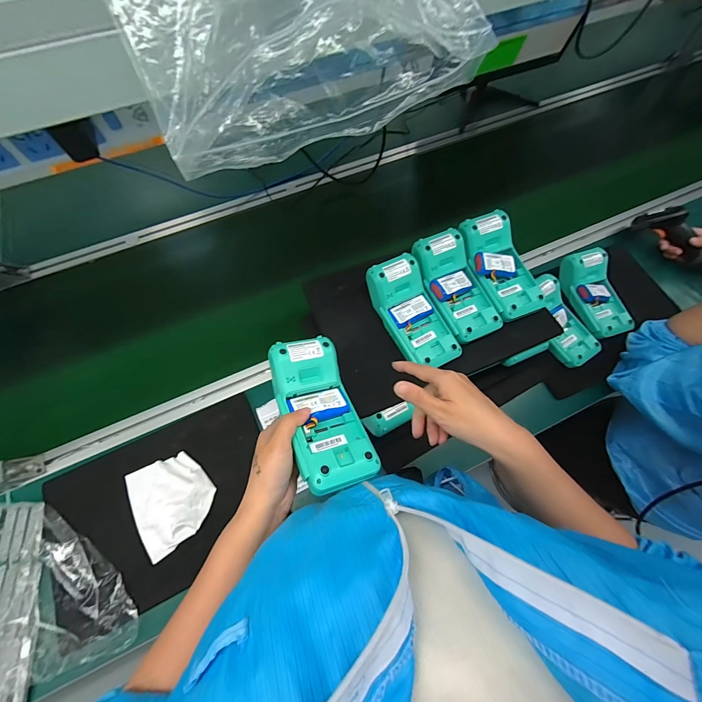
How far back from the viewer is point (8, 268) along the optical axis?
0.684 m

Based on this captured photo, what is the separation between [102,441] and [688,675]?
742mm

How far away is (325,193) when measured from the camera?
82.2 cm

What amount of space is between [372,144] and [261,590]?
38.78 inches

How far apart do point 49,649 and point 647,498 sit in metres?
0.992

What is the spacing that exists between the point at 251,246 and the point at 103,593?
75.5 centimetres

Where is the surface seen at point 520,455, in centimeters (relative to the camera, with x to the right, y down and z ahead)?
(15.1, 9.3, 29.0)

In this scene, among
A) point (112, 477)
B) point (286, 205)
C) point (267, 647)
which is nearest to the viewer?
point (267, 647)

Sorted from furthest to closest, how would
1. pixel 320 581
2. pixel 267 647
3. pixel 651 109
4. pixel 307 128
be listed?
pixel 651 109
pixel 307 128
pixel 320 581
pixel 267 647

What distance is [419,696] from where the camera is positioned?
15.6cm

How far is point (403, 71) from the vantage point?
0.249m

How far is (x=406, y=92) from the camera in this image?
0.256 m

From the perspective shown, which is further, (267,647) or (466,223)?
(466,223)

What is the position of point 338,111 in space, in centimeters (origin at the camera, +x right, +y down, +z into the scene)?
(-1.0, -18.6, 25.5)

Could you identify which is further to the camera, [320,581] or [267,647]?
[320,581]

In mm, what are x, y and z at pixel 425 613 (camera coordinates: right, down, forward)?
(43, 151, 188)

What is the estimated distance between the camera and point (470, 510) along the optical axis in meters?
0.239

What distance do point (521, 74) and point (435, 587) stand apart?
1198 millimetres

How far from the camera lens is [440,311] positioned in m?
0.501

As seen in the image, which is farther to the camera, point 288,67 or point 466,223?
point 466,223

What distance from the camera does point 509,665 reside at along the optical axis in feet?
0.527

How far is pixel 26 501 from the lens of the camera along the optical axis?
1.742 ft

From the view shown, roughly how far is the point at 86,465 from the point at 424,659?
1.998ft
